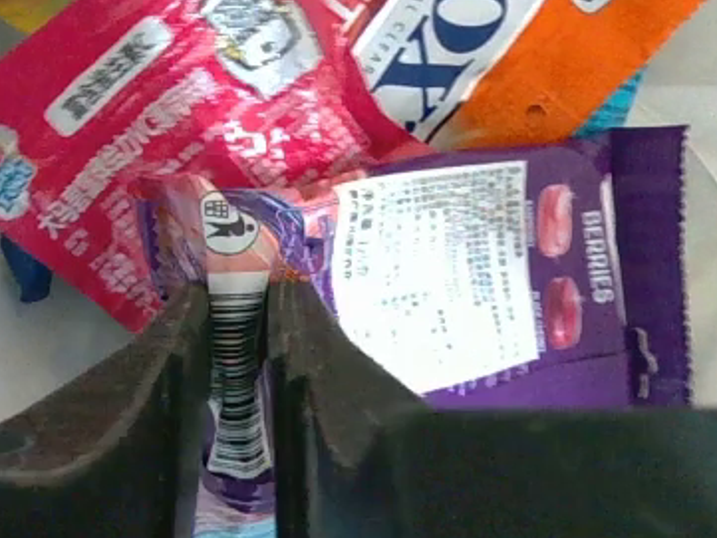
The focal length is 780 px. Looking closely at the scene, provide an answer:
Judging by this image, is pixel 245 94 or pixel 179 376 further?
pixel 245 94

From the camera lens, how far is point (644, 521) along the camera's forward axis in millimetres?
34

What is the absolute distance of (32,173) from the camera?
0.503ft

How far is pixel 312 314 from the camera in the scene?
0.12 meters

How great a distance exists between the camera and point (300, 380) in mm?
91

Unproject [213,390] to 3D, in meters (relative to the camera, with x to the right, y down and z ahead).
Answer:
(-0.025, 0.021, 0.135)

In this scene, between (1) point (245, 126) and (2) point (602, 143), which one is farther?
(2) point (602, 143)

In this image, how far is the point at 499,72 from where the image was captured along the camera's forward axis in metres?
0.19

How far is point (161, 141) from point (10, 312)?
0.07 metres

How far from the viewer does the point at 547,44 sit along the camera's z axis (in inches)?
7.39

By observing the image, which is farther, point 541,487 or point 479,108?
point 479,108

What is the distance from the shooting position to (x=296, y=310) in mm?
118

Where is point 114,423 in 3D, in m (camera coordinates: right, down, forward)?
(-0.024, 0.015, 0.075)

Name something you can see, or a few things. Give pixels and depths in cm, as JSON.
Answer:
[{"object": "glossy purple foil packet", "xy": [485, 290], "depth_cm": 18.4}]

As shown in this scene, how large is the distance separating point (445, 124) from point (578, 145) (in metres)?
0.04

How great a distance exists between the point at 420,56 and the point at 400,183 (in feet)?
0.10

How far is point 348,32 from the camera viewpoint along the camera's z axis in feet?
0.56

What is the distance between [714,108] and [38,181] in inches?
8.74
